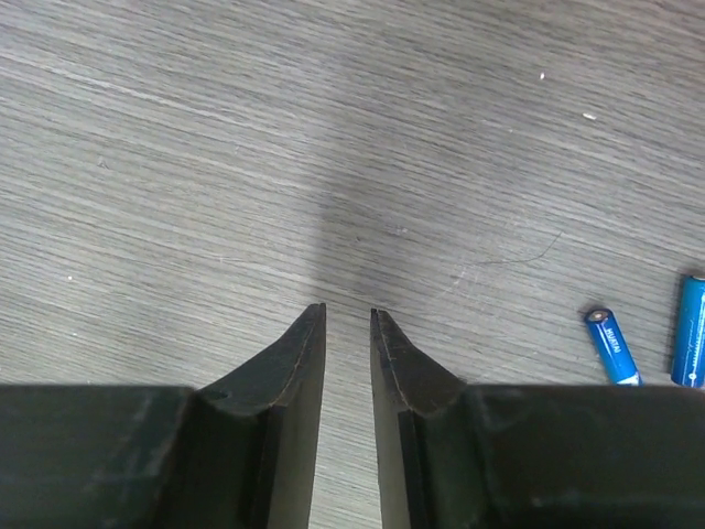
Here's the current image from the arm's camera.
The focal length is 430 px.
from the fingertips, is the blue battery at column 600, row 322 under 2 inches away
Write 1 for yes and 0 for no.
0
